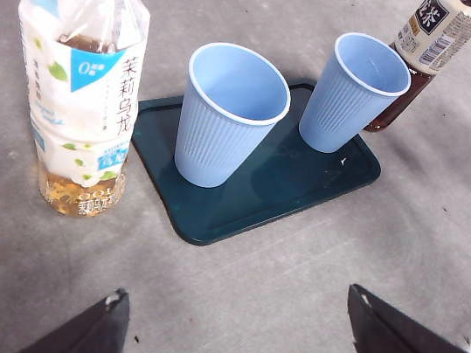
If the goal is to move the gripper away from the tray located at (287, 176), is the correct sideways direction left or right?

Left.

quick one: in the image, would the bottle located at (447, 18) go down or up to get to the tray located at (287, 176)?

Down.

Relative to the tray located at (287, 176), is the bottle on the left or the right in the image?

Right.

